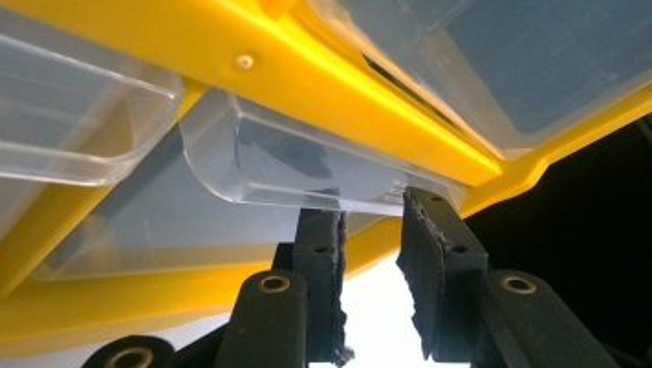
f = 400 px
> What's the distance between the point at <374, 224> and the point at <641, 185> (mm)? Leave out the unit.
1063
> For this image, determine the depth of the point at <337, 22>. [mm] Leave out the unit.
59
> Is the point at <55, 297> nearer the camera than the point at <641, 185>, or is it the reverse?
point at <55, 297>
